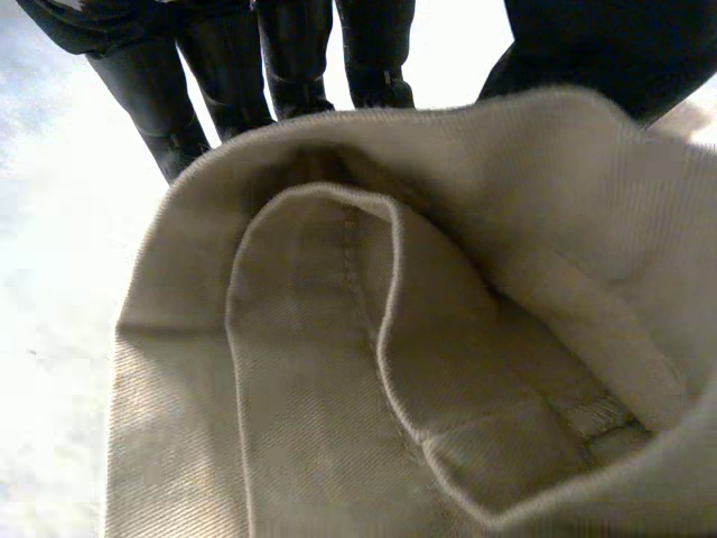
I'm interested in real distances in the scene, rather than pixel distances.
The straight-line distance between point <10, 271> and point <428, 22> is 98 cm.
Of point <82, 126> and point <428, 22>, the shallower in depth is point <82, 126>.
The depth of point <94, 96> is 88 cm.
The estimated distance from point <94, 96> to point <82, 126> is 8 cm.
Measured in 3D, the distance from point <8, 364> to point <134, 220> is 29 cm.
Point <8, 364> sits 66 cm from the camera.
